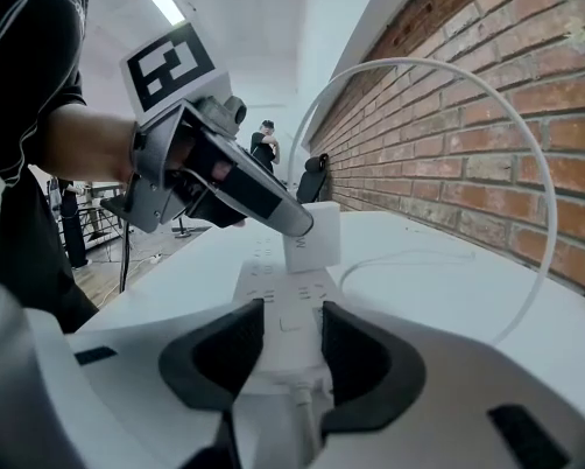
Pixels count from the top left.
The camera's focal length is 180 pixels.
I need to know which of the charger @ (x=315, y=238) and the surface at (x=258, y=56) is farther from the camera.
surface at (x=258, y=56)
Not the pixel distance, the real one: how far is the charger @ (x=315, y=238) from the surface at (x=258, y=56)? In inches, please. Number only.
143
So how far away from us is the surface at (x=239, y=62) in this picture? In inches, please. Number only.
83
